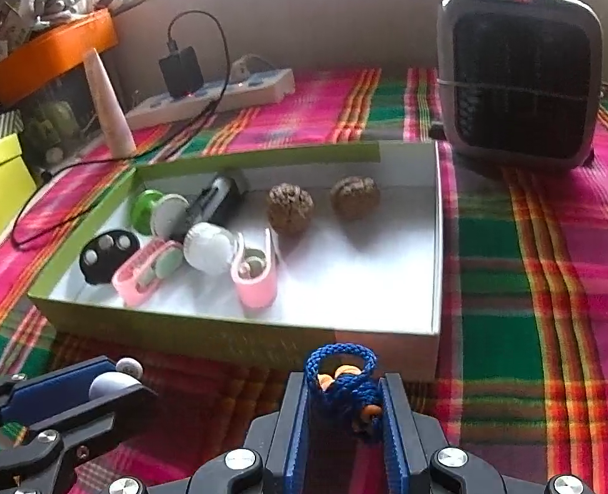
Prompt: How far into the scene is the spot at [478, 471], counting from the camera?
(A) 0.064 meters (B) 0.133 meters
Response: A

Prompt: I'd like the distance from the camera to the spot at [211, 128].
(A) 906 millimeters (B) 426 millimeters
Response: B

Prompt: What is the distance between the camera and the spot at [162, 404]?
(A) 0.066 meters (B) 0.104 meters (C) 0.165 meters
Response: C

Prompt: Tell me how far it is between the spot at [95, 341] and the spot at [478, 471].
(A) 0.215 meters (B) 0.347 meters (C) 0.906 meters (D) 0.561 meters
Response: A

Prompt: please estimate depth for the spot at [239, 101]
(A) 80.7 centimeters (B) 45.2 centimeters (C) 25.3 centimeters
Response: B

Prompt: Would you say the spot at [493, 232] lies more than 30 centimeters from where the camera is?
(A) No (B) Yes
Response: A

